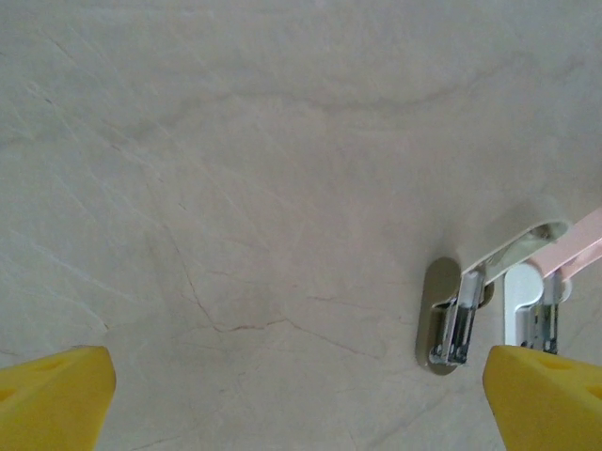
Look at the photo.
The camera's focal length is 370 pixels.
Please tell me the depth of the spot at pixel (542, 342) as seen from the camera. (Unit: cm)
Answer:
Its depth is about 22.7 centimeters.
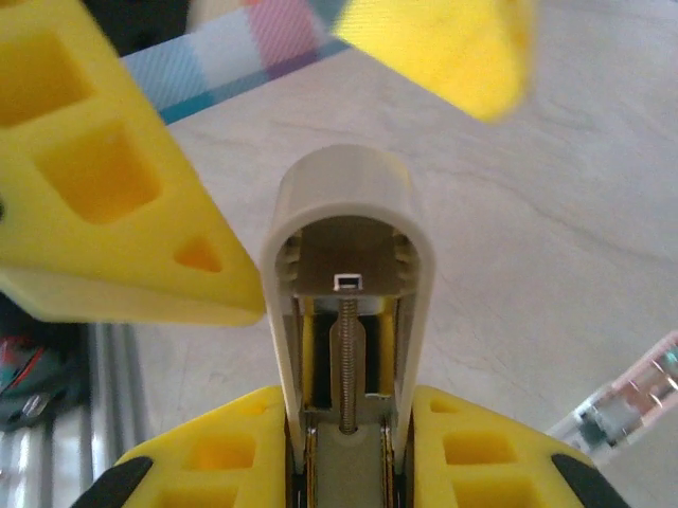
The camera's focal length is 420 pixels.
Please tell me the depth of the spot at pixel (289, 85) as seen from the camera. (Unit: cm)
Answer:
Its depth is about 55.3 centimeters.
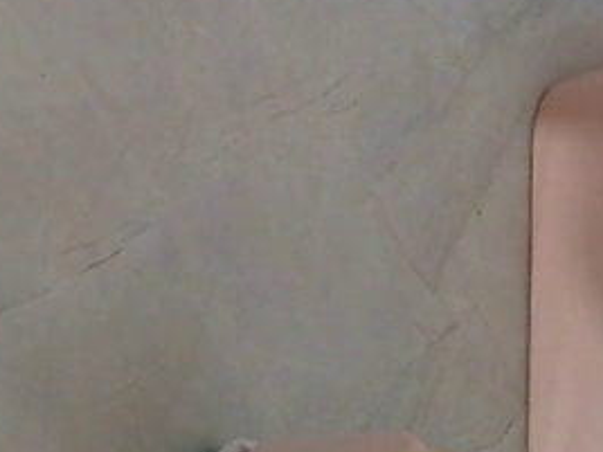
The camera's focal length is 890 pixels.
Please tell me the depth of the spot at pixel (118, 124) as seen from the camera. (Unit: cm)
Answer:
Its depth is about 15.9 centimeters.
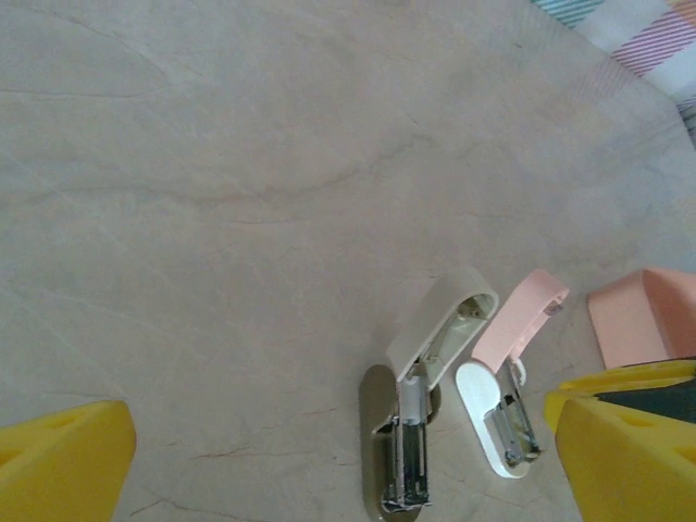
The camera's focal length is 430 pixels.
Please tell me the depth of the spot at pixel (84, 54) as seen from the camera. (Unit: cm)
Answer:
Its depth is about 18.5 centimeters.
